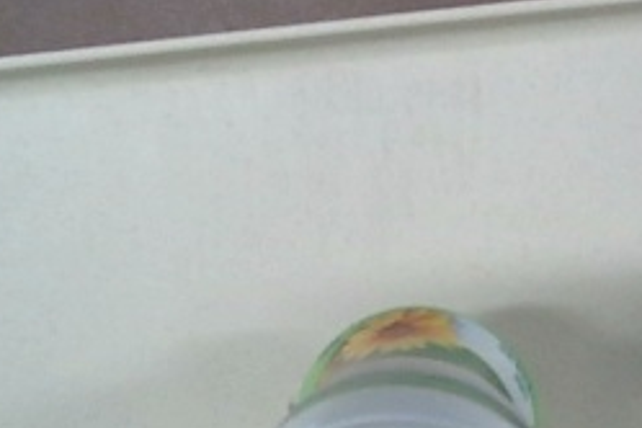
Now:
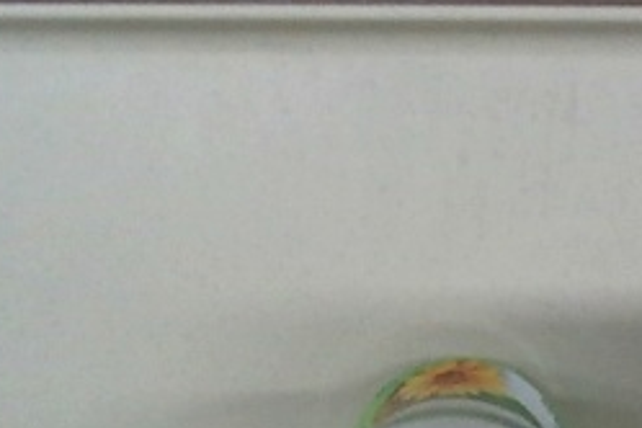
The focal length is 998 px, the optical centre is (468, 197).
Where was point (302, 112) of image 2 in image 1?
[245, 123]
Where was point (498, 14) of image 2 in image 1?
[400, 20]
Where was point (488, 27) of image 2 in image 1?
[395, 32]
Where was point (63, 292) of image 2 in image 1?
[57, 302]
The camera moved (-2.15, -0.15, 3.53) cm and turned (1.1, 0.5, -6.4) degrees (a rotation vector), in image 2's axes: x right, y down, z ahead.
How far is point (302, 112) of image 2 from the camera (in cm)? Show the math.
In image 1: (245, 123)
Lens distortion: small
Without the rotation = (245, 123) rotated by (-1.1, -0.5, 6.4) degrees = (245, 117)
Disparity in x = 245 - 302 = -57 px
Pixels from centre = 245 - 468 = -223 px
Depth = (focal length × move right - pixels from centre × move ahead) / disparity = (998 × (-2.15) - (-223) × 3.53) / (-57) = (-2145.7 - (-787.19)) / (-57) = -1358.51 / (-57) = 23.8 cm
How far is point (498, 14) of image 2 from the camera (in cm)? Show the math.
In image 1: (400, 20)
Lens distortion: small
Without the rotation = (400, 20) rotated by (-1.1, -0.5, 6.4) degrees = (411, 33)
Disparity in x = 411 - 498 = -87 px
Pixels from centre = 411 - 468 = -57 px
Depth = (focal length × move right - pixels from centre × move ahead) / disparity = (998 × (-2.15) - (-57) × 3.53) / (-87) = (-2145.7 - (-201.21)) / (-87) = -1944.49 / (-87) = 22.4 cm
